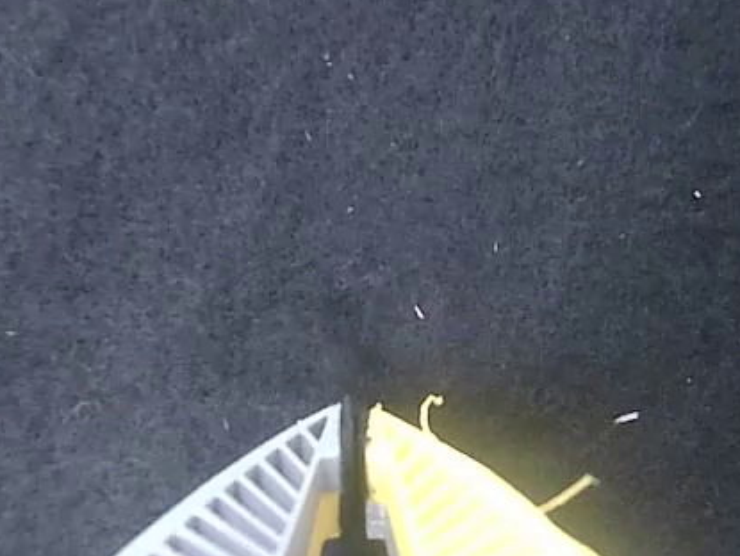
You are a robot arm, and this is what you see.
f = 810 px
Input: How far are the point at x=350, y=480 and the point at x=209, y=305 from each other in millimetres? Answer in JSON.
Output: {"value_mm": 36}
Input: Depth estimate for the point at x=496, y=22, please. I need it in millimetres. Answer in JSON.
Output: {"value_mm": 138}
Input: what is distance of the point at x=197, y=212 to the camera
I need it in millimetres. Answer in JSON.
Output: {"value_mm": 135}
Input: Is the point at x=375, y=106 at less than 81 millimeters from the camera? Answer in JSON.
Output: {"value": false}
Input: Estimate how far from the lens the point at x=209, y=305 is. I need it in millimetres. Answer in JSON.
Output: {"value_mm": 133}
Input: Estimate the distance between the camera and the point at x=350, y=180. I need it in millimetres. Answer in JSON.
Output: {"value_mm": 135}
